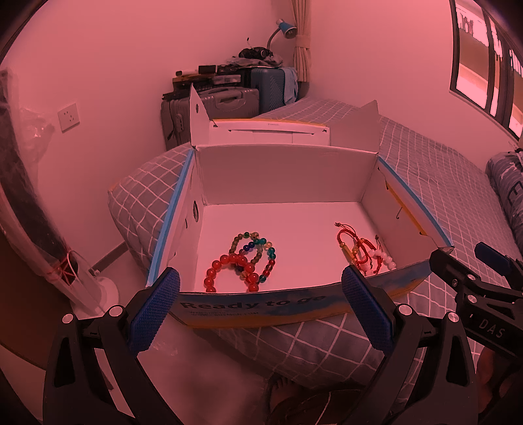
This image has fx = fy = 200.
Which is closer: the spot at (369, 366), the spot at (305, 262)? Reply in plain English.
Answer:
Closer: the spot at (369, 366)
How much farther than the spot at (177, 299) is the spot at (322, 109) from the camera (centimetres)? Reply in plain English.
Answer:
Looks like 87 centimetres.
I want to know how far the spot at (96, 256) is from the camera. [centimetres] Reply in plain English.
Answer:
Estimated at 76 centimetres.
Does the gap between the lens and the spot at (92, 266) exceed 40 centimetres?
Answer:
yep
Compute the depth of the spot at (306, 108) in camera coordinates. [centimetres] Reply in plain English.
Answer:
101 centimetres, roughly.
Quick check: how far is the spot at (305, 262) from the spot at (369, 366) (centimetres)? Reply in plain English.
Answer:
That's roughly 18 centimetres.
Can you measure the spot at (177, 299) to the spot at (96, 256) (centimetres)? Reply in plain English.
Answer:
The distance is about 101 centimetres.
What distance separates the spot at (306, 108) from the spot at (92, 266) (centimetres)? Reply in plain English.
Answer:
roughly 146 centimetres
